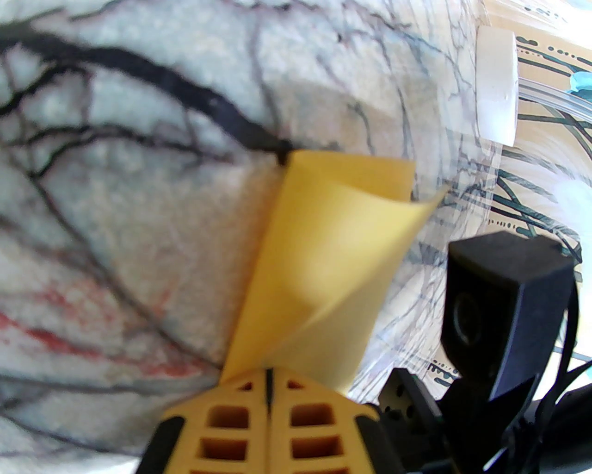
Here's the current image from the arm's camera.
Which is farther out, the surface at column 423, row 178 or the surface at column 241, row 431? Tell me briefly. The more distant is the surface at column 423, row 178.
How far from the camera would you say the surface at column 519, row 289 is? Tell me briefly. Somewhere near 0.054 metres.
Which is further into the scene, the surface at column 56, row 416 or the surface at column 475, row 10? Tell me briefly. The surface at column 475, row 10 is the farther one.
